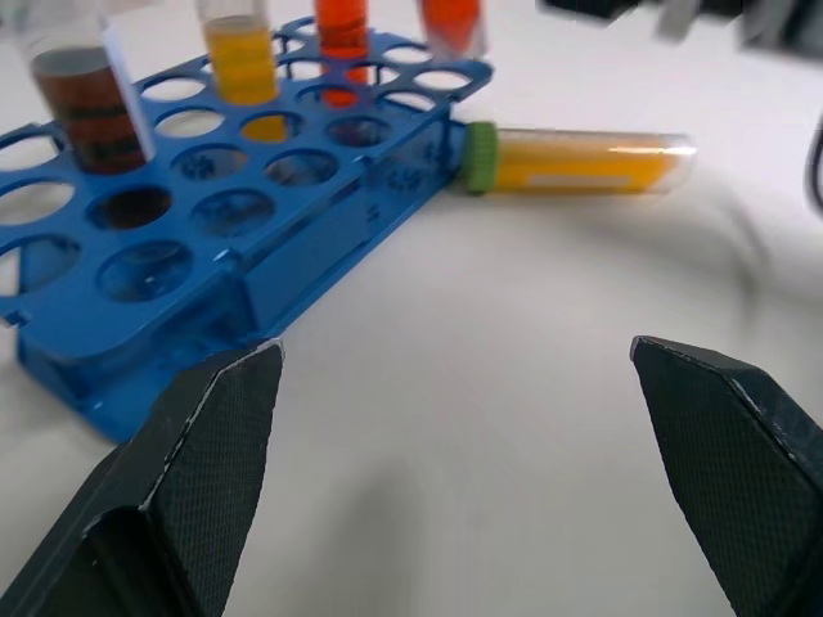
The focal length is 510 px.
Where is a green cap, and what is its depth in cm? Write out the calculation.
Position in the image: (479, 170)
Opposite edges: (476, 191), (484, 122)
Size in the image = √((484 − 476)² + (191 − 122)²) = 69 px
Physical size ≈ 3.3 cm
Distance from the camera = focal length × physical size / size in the image = 510 × 3.3 / 69 = 24.4 cm
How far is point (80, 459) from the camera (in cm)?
15.8
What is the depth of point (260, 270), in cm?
17.3
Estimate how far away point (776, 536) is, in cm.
6.2
